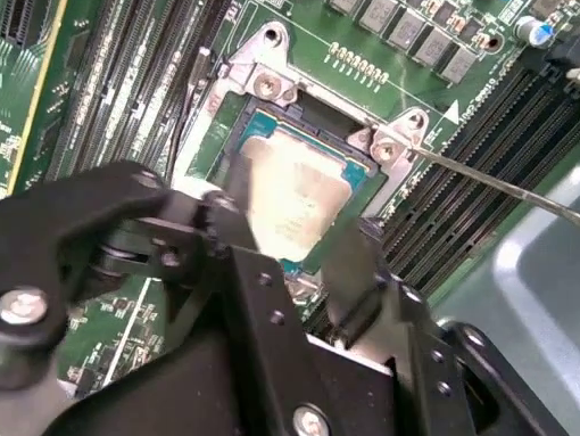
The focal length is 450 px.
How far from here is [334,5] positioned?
13.1cm

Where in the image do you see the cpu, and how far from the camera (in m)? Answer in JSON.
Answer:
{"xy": [293, 203], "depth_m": 0.162}

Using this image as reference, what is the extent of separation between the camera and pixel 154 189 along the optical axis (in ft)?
0.337

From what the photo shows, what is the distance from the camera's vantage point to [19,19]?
0.408ft

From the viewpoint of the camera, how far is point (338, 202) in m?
0.164

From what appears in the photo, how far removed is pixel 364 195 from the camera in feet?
0.561

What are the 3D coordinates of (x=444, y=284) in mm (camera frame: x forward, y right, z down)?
(194, 65, 28)

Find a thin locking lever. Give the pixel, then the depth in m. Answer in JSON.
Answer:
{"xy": [482, 177], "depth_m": 0.125}

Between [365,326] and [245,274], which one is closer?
[245,274]

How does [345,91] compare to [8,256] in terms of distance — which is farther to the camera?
[345,91]

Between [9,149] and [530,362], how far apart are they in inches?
7.65

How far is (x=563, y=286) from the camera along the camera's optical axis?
0.160 metres

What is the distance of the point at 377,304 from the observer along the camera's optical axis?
5.01 inches

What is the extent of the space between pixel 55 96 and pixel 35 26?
0.022 metres

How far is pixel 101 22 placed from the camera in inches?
5.19

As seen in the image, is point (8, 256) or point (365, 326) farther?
point (365, 326)

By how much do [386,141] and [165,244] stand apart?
0.280 feet

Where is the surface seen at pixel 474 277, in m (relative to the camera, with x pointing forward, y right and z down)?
(0.192, 0.077, 0.025)
